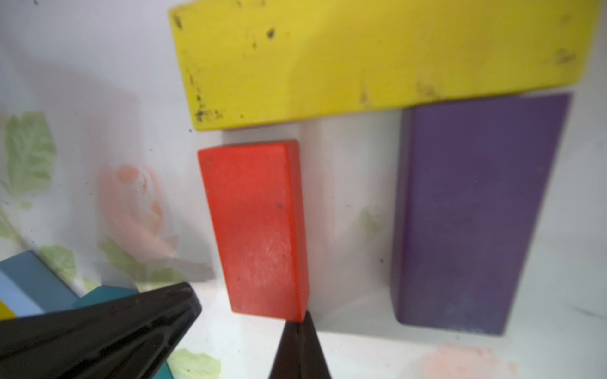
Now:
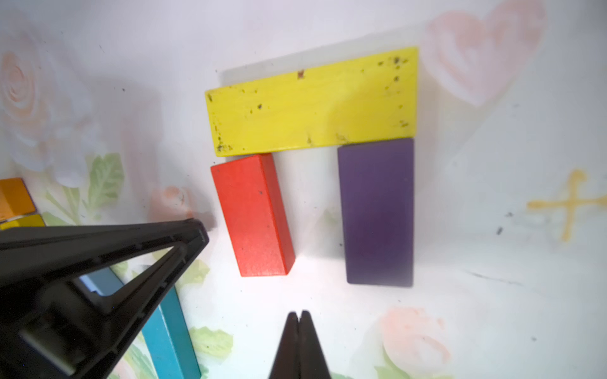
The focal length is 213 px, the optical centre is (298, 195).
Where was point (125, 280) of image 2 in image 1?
[75, 289]
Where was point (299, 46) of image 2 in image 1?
out of view
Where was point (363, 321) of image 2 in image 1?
[400, 358]
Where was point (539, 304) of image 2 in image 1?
out of view
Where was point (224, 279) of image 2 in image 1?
[209, 296]
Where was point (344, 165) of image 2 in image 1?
[423, 141]
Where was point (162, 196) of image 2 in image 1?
[115, 181]
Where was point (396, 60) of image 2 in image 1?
out of view
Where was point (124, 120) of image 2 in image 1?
[44, 59]
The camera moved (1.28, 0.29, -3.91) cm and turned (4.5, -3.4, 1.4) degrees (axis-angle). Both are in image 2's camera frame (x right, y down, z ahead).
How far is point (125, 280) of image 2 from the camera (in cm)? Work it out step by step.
Match in image 1: (75, 289)
Lens distortion: small
Corrected for the turn = (75, 289) rotated by (-4.5, 3.4, -1.4) degrees = (95, 309)
Parallax in x = 95 - 125 = -30 px
Pixels from centre = 95 - 298 = -203 px
Depth = (focal length · move right - pixels from centre · move ahead) / parallax = (213 · 1.28 - (-203) · (-3.91)) / (-30) = (272.64 - 793.73) / (-30) = -521.09 / (-30) = 17.4 cm
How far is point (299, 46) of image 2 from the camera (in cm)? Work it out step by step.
Match in image 1: out of view, so can't triangulate
Estimated depth ≈ 9.4 cm
